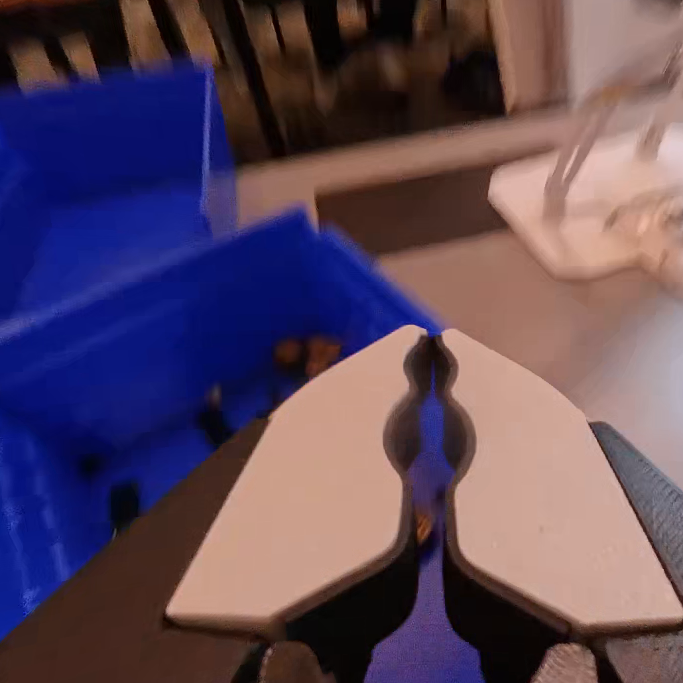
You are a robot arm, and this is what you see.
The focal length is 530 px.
Between the spot at (384, 397) and the spot at (307, 282), the nearer to the camera turns out to be the spot at (384, 397).
The spot at (266, 154) is at a depth of 223.2 cm.
The photo places the spot at (435, 144) at a depth of 59.2 cm.
